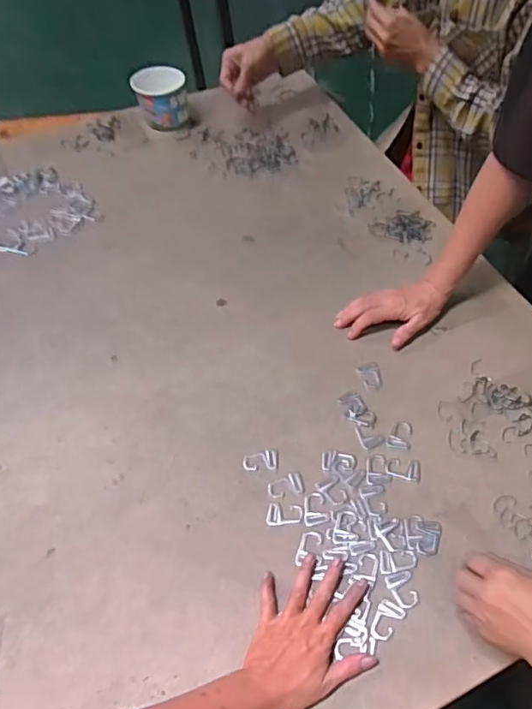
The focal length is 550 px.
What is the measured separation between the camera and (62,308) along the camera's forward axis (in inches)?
37.18

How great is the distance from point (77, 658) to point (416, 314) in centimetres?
60.3

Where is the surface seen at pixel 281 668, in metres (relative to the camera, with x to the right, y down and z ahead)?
(0.012, 0.303, 0.488)

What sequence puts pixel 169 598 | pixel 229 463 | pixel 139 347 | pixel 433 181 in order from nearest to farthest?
pixel 169 598, pixel 229 463, pixel 139 347, pixel 433 181

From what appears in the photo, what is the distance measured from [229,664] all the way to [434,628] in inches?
8.65

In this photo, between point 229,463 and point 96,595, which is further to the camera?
point 229,463

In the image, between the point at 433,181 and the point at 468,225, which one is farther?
the point at 433,181

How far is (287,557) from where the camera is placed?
23.64 inches

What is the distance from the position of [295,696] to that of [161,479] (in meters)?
0.324

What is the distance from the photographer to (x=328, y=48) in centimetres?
121.1

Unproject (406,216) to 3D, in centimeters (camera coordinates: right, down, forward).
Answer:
(25.4, -23.1, 100.9)

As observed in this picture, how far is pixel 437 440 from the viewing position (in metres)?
0.681

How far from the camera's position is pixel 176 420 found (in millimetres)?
766

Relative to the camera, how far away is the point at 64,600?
61.4 centimetres

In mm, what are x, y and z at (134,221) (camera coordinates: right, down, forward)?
(-209, -209, 1087)

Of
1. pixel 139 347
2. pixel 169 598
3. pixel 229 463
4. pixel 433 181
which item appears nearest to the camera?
pixel 169 598

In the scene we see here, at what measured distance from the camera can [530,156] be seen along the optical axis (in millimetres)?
696

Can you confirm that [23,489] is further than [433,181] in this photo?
No

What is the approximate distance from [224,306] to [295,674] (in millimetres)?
567

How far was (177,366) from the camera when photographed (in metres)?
0.840

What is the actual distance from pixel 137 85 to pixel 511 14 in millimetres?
679

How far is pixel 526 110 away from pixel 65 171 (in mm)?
851

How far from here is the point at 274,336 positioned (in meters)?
0.854
